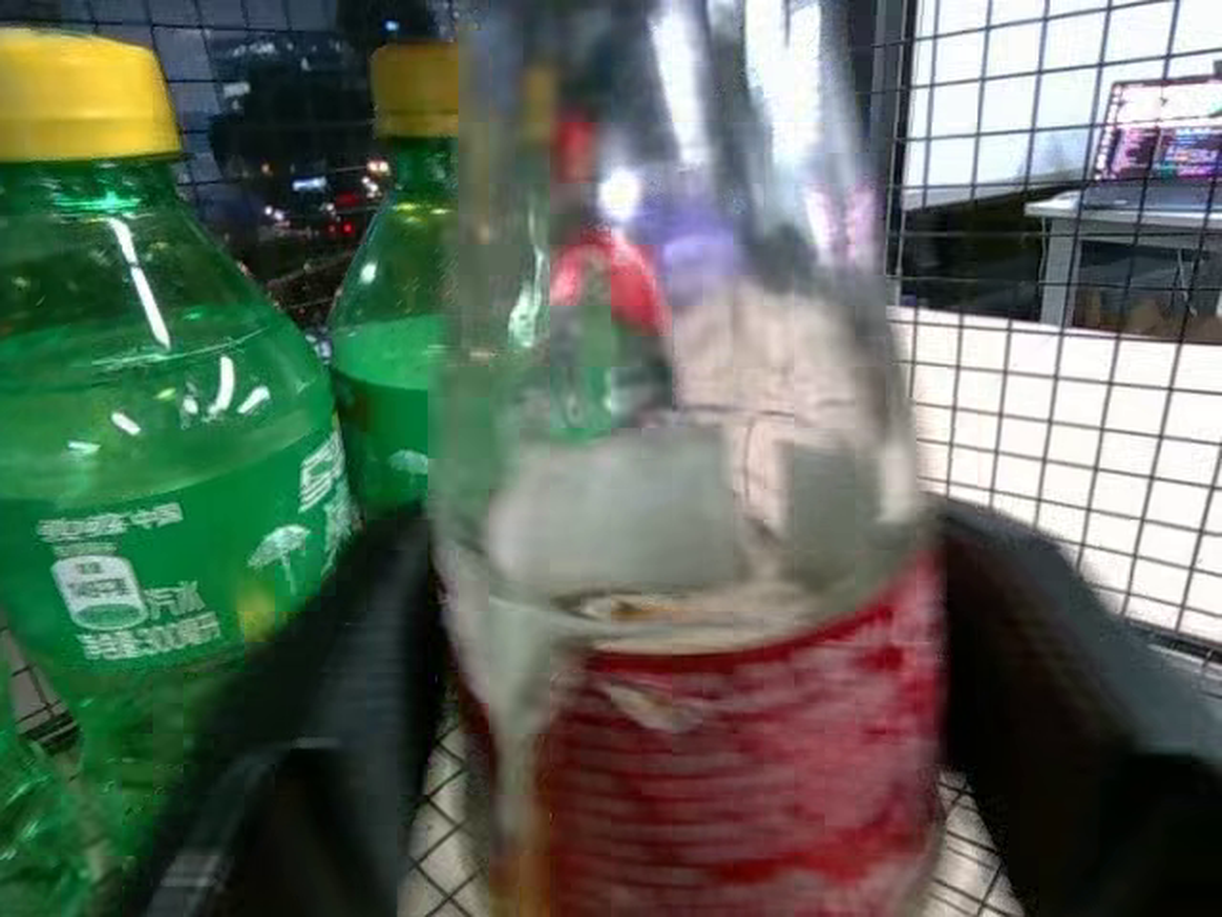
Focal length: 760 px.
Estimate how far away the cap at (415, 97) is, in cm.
14.0
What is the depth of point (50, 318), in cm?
11.1
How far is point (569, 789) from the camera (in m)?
0.064
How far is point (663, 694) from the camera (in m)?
0.061
